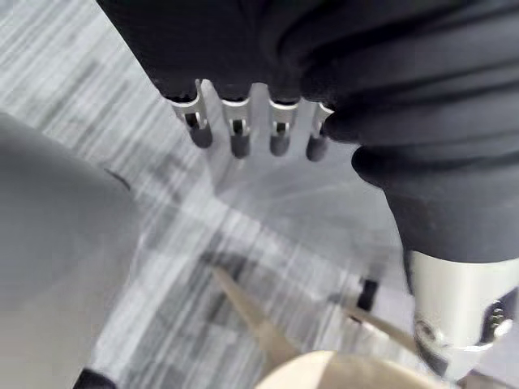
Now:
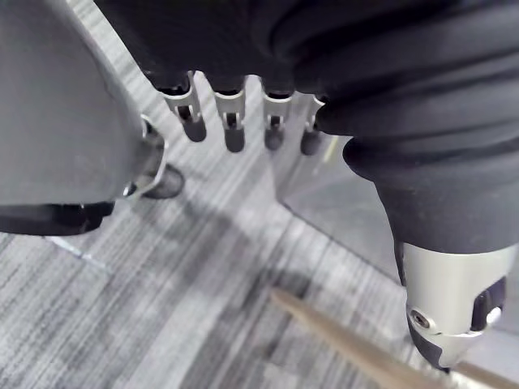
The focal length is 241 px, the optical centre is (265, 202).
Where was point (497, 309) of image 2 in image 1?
on the gripper
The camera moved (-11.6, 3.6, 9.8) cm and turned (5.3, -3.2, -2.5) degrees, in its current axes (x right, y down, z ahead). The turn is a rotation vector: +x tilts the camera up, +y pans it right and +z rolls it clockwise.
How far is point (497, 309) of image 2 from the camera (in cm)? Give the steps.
Match in image 1: it moves with the camera, so can't triangulate
Depth ~ 10.8 cm
